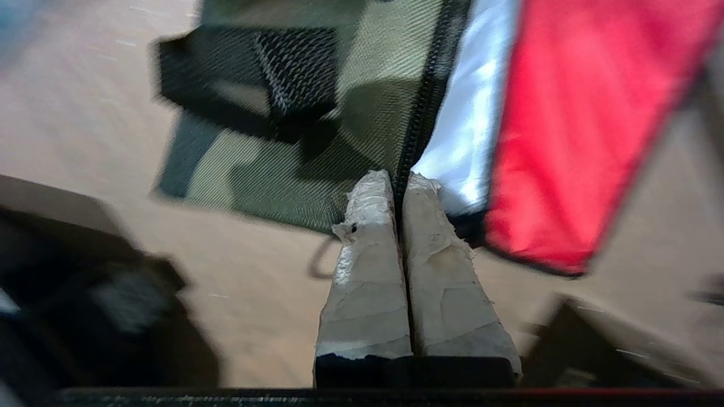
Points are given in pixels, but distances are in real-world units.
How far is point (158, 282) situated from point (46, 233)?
0.16 meters

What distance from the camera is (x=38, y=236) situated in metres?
0.41

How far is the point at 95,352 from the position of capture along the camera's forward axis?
316 millimetres

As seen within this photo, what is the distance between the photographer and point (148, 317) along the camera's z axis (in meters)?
0.36

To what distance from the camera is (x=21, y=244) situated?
1.232 ft

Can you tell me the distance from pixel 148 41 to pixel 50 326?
0.30m

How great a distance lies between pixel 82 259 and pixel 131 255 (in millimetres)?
49

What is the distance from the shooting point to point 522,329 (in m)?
0.46

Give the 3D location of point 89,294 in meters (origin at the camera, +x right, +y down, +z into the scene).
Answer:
(-0.250, 0.082, 0.325)

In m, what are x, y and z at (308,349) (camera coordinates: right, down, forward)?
(-0.074, 0.190, 0.476)

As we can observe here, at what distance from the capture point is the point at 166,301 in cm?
39.0

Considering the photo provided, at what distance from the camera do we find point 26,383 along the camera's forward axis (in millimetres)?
260

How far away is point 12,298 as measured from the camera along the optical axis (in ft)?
0.95

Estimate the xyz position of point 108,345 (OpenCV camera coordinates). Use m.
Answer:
(-0.233, 0.128, 0.327)

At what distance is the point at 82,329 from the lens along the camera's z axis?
31.2 centimetres
